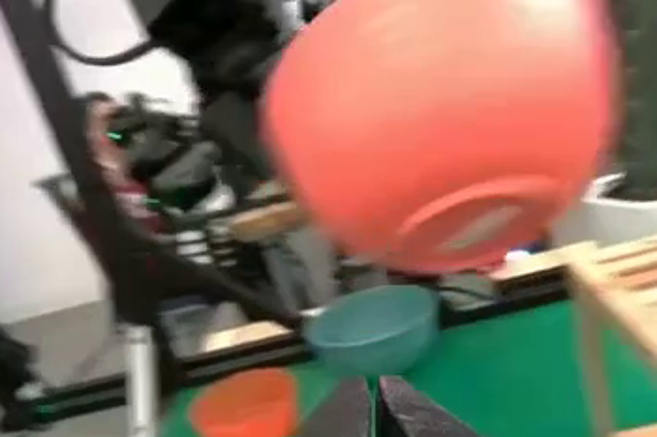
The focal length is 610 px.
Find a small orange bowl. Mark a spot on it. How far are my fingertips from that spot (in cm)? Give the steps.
Where the fingertips would meet: pixel (380, 410), depth ≈ 10.9 cm
Small orange bowl: pixel (244, 409), depth ≈ 65.4 cm
Forward = object depth − fingertip depth = 65.4 − 10.9 = 54.5 cm
Right of the fingertips ≈ -9.3 cm
Down from the fingertips ≈ 9.2 cm
Total distance = √(forward² + right² + down²) = √(54.5² + (-9.3)² + 9.2²) = 56.0 cm
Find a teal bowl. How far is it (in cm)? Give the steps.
Position in the image: (366, 344)
Opposite edges: (305, 331), (436, 331)
Size in the image = 436 − 305 = 131 px
Physical size ≈ 14.2 cm
Depth = focal length × physical size ÷ size in the image = 610 × 14.2 ÷ 131 = 66.1 cm
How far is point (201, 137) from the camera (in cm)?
32.8
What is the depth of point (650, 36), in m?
0.493
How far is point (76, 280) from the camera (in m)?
3.574
